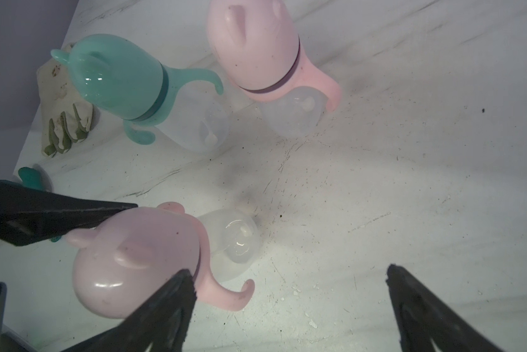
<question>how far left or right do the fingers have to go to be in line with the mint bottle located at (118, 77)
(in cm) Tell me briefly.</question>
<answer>14.8 centimeters left or so.</answer>
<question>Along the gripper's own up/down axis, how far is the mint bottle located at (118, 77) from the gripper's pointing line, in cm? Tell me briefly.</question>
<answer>6.6 centimeters up in the tool frame.</answer>
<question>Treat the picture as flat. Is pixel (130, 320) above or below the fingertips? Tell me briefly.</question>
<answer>In the picture, pixel (130, 320) is below the fingertips.</answer>
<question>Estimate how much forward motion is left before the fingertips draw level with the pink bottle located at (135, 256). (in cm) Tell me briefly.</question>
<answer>It's 2.6 centimeters.</answer>
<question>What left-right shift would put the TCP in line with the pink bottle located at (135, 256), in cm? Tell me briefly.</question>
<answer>From here, 9.3 centimeters left.</answer>
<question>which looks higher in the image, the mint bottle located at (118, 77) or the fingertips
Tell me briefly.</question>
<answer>The mint bottle located at (118, 77) is higher in the image.</answer>
